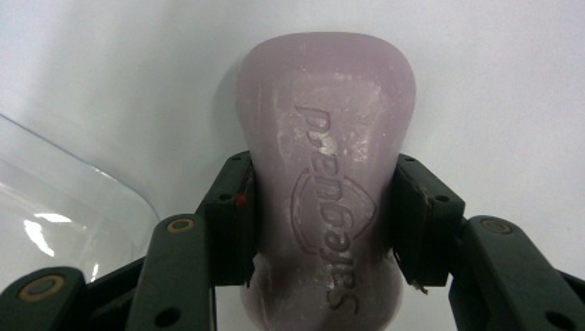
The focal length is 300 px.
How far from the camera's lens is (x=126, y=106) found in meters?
0.109

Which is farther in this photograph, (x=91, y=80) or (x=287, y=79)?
(x=91, y=80)

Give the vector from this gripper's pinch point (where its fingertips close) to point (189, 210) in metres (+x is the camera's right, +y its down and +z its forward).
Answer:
(-0.050, 0.010, 0.005)

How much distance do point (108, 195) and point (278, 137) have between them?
0.276 feet

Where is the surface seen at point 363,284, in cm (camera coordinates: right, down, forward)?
(1.7, 2.9, 7.4)

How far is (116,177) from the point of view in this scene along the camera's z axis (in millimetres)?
115

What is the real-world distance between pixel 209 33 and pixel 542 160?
5.21 inches

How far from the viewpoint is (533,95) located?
108mm

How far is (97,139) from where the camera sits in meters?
0.112

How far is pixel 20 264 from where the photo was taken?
12.5 centimetres

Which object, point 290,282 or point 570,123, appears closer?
point 290,282

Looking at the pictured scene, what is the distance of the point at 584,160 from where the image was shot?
11.4 centimetres

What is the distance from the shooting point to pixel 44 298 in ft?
0.168

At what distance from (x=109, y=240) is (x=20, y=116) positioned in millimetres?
57

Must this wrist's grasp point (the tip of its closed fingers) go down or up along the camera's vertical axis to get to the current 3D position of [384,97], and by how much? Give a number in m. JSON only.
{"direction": "up", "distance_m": 0.024}

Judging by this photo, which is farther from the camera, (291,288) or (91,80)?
(91,80)

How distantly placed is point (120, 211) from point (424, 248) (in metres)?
0.111

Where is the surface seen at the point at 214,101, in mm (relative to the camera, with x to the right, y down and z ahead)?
(-28, -23, 108)

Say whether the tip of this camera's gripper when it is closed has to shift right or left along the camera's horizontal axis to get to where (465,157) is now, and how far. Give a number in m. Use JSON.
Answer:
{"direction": "right", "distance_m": 0.056}

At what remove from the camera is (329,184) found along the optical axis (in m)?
0.072

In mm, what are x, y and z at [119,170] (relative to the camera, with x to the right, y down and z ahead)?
(-67, 2, 115)

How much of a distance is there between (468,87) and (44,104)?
6.08 inches

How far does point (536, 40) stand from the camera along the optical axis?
0.103 meters

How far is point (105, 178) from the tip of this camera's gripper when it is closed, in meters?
0.082

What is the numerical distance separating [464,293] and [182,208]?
98 mm
